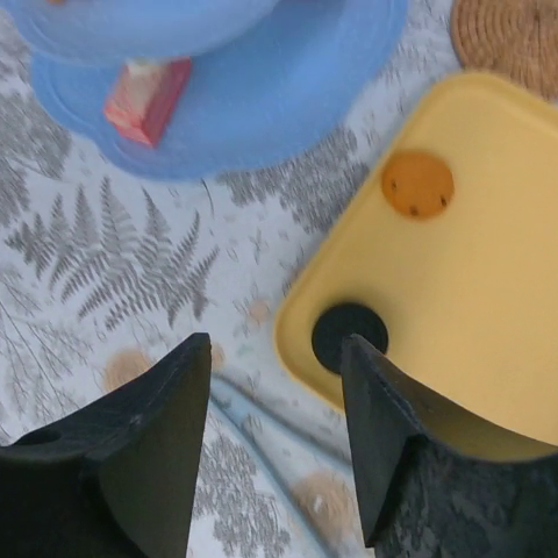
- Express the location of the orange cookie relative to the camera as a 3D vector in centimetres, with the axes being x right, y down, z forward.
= (8.6, -6.2, 30.8)
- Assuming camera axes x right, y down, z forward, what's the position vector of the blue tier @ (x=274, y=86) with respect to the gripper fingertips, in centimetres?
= (-0.1, -15.0, 18.3)
